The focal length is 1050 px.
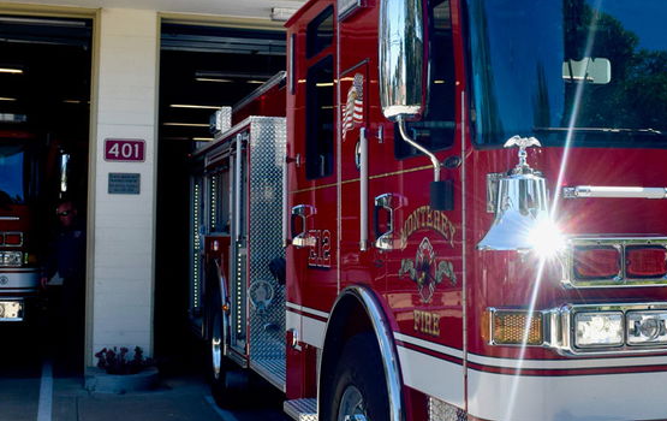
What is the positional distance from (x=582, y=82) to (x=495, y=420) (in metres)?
1.22

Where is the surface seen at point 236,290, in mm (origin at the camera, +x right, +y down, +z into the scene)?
(-731, 605, 8076)

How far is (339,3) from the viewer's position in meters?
5.43

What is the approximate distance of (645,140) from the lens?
362cm

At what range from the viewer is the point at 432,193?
4005 mm

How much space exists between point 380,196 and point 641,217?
1.51m

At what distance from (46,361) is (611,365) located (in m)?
10.2

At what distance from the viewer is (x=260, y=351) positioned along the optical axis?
7476mm

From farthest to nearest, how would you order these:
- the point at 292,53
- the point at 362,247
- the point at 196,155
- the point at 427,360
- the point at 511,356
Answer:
the point at 196,155 > the point at 292,53 > the point at 362,247 > the point at 427,360 > the point at 511,356

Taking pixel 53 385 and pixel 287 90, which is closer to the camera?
pixel 287 90

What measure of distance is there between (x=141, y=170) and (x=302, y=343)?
17.6 feet

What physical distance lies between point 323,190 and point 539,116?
2.31 m

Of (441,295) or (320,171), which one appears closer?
(441,295)

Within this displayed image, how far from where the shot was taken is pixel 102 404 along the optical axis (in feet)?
31.3

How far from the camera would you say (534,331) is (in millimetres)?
3466

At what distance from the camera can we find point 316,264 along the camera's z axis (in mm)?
5887

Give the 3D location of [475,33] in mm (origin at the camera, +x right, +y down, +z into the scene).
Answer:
(514, -643, 3782)

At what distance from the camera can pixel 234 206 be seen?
313 inches

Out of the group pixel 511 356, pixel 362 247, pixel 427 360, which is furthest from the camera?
pixel 362 247

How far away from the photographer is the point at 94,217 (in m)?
11.0

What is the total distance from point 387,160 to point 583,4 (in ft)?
4.17

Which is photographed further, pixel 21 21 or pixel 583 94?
pixel 21 21

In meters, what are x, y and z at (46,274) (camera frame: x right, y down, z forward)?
(-3.25, 0.73, 12.30)
